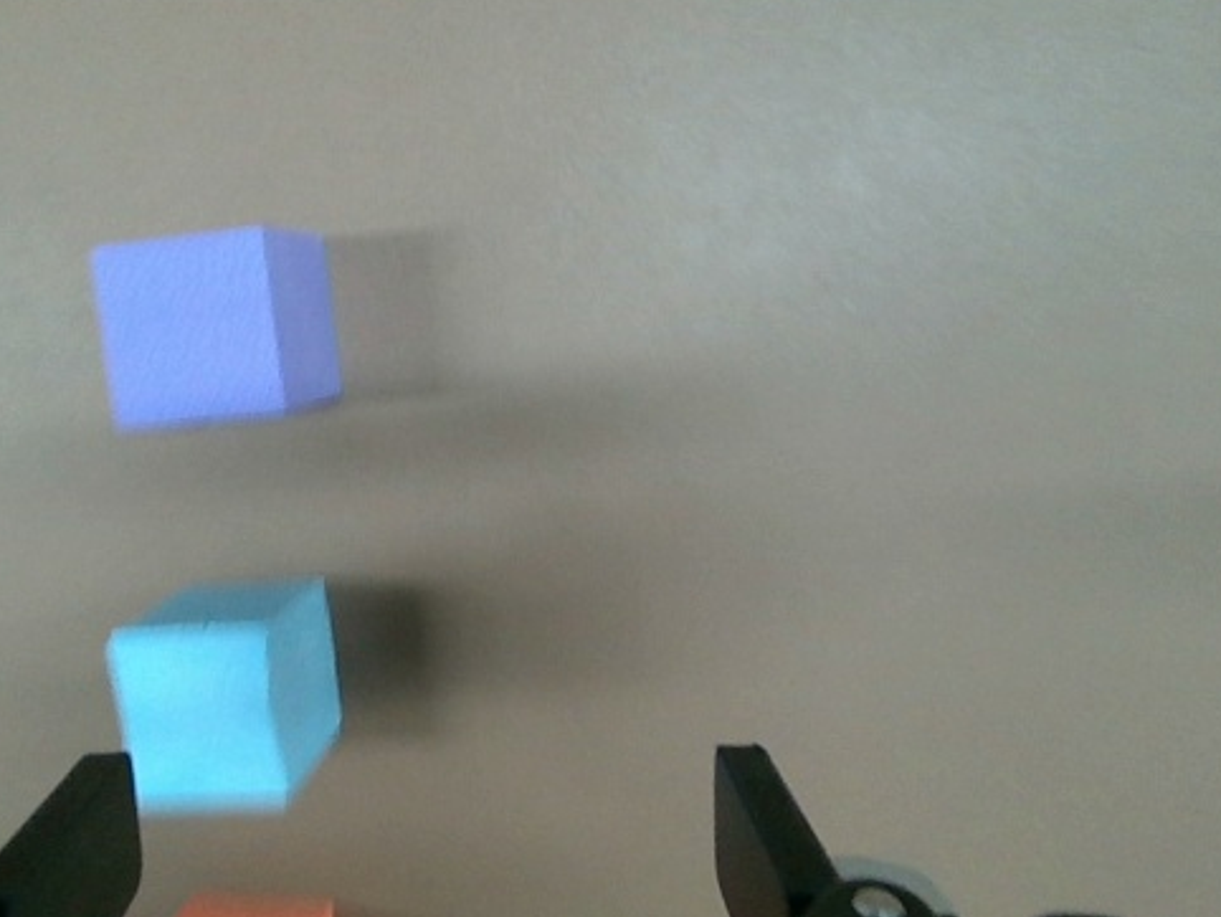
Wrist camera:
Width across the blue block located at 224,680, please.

~82 mm

